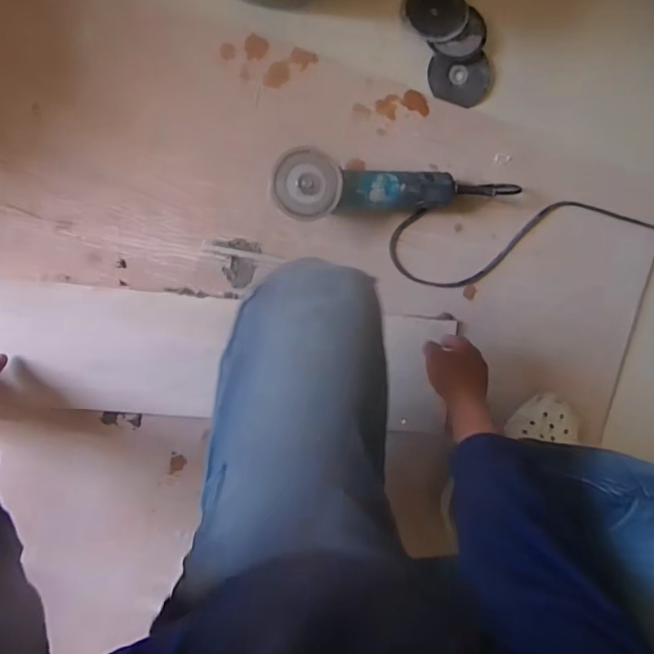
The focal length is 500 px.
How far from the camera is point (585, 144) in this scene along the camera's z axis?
2.774ft

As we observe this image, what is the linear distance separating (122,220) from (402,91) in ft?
1.566

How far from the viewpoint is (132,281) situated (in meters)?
0.721

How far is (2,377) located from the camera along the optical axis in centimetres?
67.5

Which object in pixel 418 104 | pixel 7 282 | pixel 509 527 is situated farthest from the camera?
pixel 418 104

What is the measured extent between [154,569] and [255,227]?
529mm

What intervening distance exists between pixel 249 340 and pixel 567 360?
0.651 meters

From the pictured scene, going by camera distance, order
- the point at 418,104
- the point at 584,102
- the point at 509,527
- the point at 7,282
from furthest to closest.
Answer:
1. the point at 584,102
2. the point at 418,104
3. the point at 7,282
4. the point at 509,527

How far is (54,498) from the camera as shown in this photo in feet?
2.322

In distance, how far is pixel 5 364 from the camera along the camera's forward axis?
2.234 feet

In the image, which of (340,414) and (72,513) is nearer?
(340,414)

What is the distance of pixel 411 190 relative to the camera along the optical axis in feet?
2.362

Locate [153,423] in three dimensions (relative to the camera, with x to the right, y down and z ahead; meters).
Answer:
(-0.268, 0.146, 0.767)

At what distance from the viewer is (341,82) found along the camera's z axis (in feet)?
2.473

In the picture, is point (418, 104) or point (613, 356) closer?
point (418, 104)

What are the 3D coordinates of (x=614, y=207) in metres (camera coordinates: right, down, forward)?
(0.481, -0.203, 0.850)

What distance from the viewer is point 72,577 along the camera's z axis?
700mm

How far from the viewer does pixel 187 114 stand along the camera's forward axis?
0.708 meters

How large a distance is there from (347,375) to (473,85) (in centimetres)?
60.3

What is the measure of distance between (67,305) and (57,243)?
0.092 meters

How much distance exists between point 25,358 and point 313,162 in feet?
1.633

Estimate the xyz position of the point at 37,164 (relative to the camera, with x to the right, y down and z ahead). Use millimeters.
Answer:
(-418, -236, 682)
